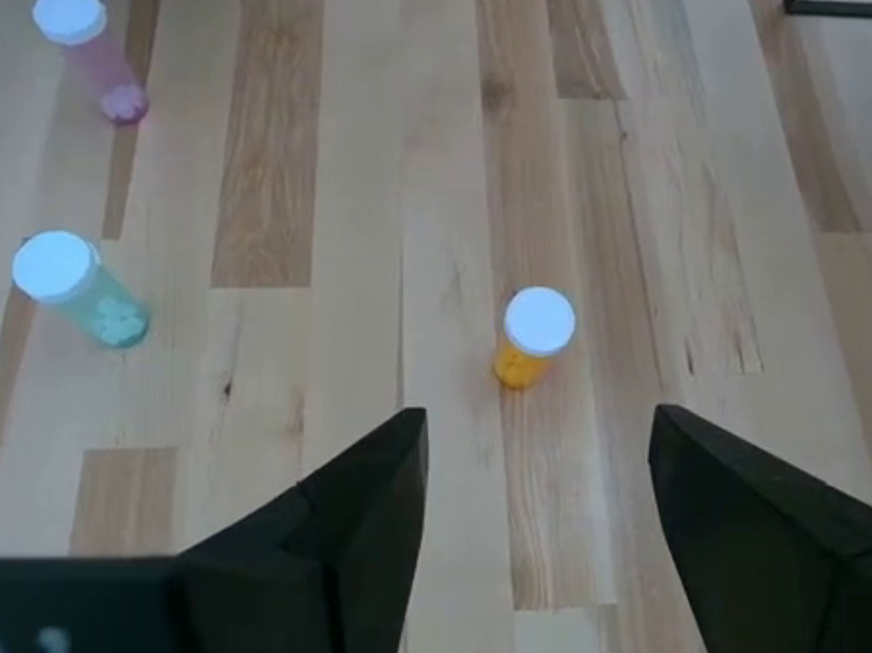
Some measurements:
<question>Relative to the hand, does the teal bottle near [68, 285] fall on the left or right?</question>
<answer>Left, that's it.</answer>
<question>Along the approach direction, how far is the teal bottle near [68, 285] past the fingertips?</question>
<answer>Estimated 12.0 cm.</answer>
